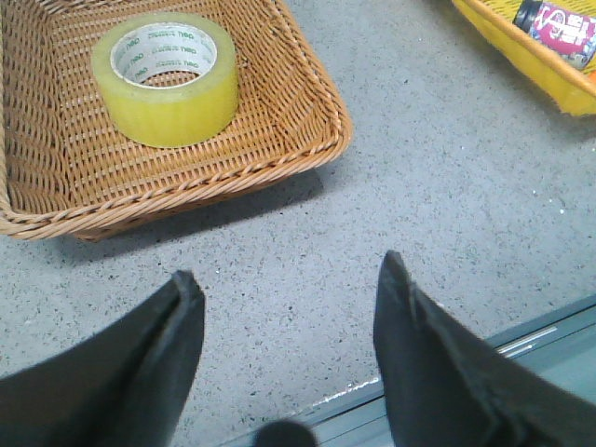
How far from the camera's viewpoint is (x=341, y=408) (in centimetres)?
28.1

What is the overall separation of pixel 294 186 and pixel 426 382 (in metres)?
0.290

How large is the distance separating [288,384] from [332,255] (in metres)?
0.096

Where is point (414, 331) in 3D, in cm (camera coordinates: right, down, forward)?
(2.4, 2.7, 9.5)

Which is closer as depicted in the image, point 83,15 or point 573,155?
point 573,155

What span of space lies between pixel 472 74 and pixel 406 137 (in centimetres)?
11.4

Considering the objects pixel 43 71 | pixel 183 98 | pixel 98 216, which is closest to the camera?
pixel 98 216

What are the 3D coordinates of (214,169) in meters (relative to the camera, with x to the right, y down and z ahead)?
(-0.068, -0.027, 0.369)

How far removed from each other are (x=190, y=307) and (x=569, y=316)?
308 mm

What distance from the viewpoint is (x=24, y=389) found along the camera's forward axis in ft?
0.215

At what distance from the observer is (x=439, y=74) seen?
1.501ft

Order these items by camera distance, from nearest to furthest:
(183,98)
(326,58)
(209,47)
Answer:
(183,98), (209,47), (326,58)

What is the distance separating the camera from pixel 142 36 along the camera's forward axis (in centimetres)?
38.2

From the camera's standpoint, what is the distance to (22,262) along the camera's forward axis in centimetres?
32.8

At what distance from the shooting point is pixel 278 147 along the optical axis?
38.3cm

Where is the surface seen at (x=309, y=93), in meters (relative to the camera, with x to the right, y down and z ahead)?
(0.008, -0.085, 0.356)

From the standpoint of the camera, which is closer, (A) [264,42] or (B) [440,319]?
(B) [440,319]

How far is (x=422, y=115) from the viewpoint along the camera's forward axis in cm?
42.4

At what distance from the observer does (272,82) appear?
40.0cm

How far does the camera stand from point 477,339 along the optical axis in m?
0.085

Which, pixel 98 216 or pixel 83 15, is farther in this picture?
pixel 83 15

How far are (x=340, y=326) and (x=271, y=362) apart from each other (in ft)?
0.170

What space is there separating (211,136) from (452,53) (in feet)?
0.882
